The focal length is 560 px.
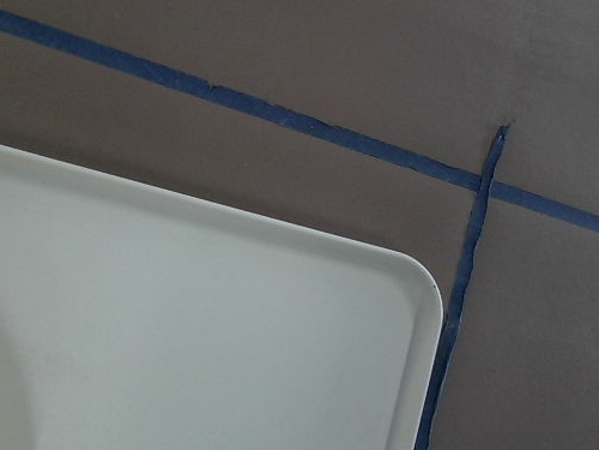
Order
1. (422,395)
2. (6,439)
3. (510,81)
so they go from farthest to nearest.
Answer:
(510,81)
(422,395)
(6,439)

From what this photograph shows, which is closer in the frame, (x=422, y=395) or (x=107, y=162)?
(x=107, y=162)

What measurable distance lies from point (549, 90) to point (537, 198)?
0.219ft

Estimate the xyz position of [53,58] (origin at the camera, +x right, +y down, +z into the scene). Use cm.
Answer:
(-11.9, -8.0, 27.4)

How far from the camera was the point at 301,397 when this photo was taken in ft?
0.971

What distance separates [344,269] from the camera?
0.302 metres

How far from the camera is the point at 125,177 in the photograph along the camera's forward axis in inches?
11.03

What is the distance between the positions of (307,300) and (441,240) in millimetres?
86

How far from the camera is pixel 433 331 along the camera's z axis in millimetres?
307

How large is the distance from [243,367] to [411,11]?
8.57 inches

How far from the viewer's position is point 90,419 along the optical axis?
0.896ft

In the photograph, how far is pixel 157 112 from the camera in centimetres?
28.4

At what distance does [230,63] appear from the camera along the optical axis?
29.3cm

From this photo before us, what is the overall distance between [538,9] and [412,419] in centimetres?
25.5

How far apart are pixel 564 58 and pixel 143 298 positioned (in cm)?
28.4

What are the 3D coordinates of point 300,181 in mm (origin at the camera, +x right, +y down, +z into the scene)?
(0, -23, 300)

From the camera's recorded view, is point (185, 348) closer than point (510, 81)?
Yes

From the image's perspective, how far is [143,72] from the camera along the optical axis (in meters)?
0.283

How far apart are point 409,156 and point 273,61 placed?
0.299 feet

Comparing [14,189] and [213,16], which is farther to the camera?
[213,16]

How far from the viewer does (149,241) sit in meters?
0.280

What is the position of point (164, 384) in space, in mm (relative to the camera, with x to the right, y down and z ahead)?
(-67, 79, 281)

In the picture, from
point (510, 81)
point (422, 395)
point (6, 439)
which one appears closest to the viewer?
point (6, 439)
